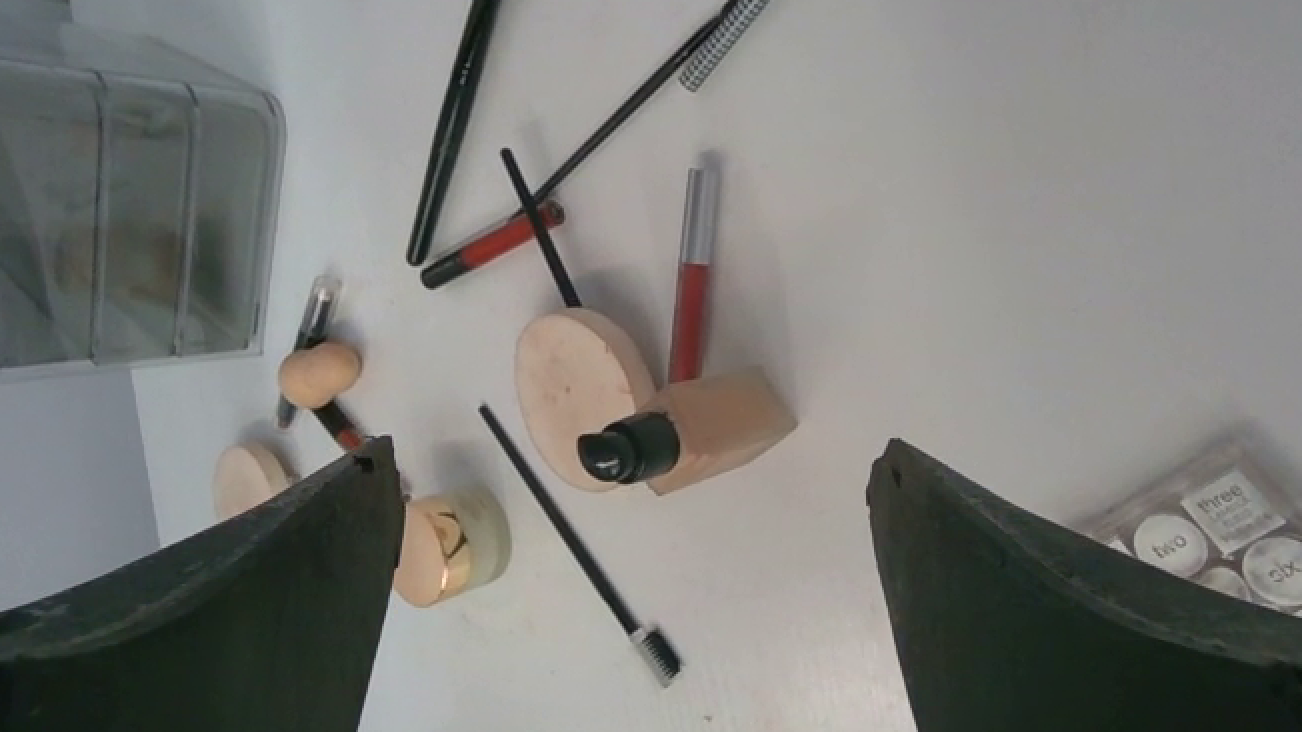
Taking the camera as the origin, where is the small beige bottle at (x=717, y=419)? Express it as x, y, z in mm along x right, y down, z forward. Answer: 27, 24, 324
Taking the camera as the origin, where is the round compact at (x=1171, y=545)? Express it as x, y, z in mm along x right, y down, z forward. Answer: 164, 59, 267
